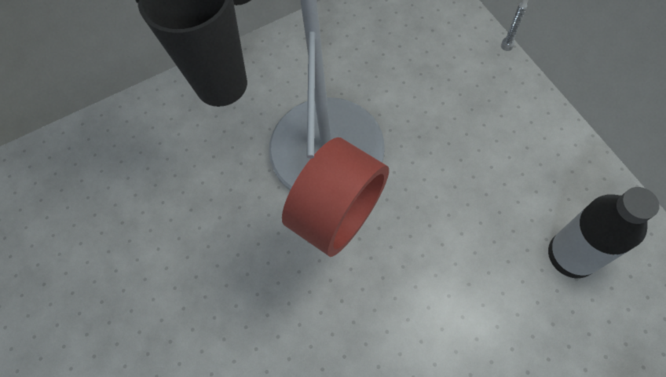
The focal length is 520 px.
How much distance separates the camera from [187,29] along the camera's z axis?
362mm

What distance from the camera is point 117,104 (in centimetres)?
71.2

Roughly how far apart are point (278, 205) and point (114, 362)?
9.93 inches

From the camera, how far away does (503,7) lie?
1.70 meters

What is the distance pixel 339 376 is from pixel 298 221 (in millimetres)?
223

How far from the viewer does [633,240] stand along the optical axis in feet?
1.58

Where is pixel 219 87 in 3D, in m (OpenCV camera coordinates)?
(-0.094, -0.084, 0.436)

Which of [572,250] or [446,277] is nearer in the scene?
[572,250]

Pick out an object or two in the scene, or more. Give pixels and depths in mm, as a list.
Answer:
- bolt (516,22): 375 mm
- bottle (602,232): 486 mm
- cup (201,45): 378 mm

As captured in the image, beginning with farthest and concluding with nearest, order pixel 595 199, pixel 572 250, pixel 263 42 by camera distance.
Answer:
pixel 263 42, pixel 572 250, pixel 595 199

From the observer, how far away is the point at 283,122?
673 mm

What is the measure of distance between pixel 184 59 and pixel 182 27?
5.1cm

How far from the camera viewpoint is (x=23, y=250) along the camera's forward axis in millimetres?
634

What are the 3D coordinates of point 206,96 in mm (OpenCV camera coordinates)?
(-109, -79, 449)

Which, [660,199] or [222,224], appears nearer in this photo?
[222,224]

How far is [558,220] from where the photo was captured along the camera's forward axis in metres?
0.62

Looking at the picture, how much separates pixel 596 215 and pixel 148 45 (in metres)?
1.56

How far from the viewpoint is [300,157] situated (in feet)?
2.14
